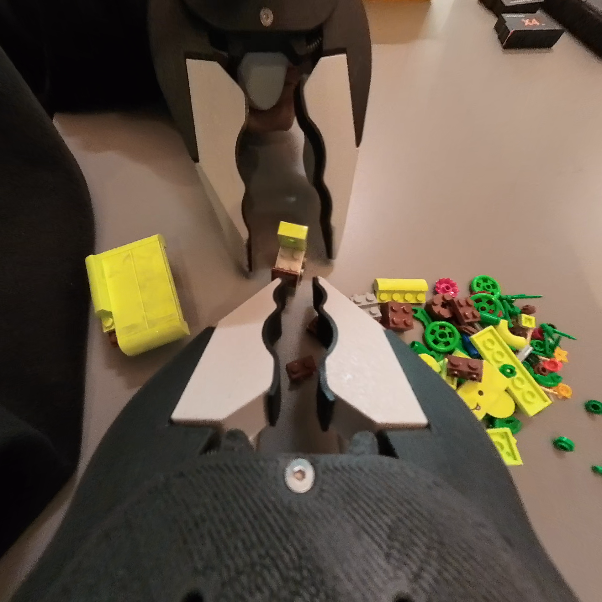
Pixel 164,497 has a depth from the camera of 4.7 cm.
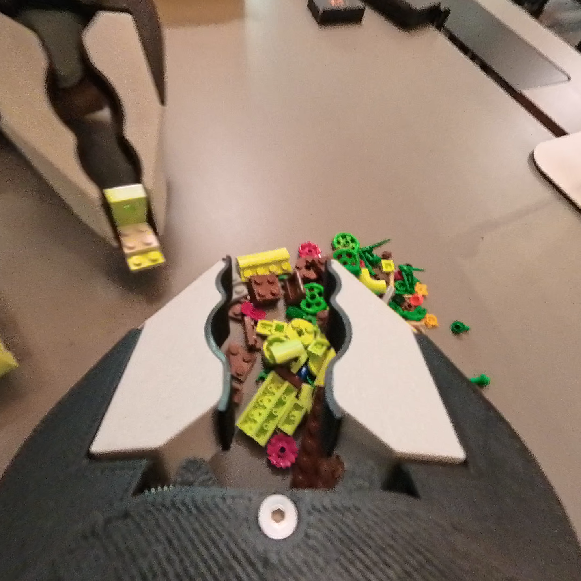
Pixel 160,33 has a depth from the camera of 15.8 cm.
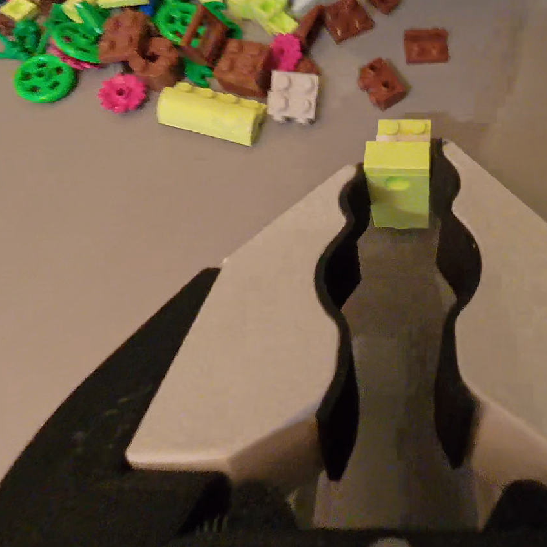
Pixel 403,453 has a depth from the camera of 15.1 cm.
